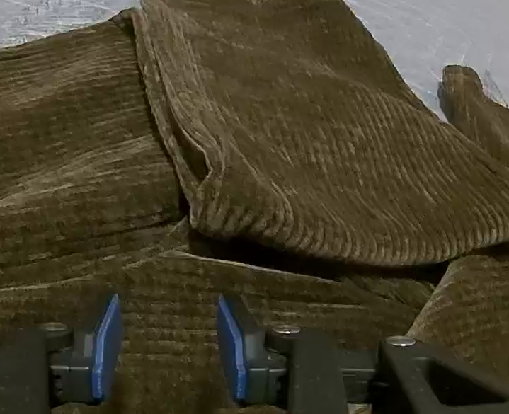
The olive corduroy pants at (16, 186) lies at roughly 26.5 centimetres from the camera.
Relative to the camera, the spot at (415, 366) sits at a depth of 8.4 centimetres.
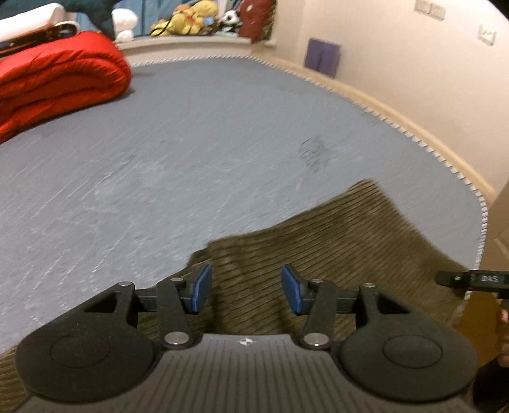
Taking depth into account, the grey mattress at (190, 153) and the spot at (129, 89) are 54.0 centimetres apart.
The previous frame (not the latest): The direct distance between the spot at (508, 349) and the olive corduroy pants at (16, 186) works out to 30.6 centimetres.
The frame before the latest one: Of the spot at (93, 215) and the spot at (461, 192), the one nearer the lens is the spot at (93, 215).
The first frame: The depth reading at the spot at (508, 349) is 29.3 centimetres.
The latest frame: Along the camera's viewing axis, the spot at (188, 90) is 70.3 centimetres out.
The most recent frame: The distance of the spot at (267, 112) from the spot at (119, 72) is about 48.1 centimetres.
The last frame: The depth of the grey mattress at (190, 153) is 42.5 centimetres.
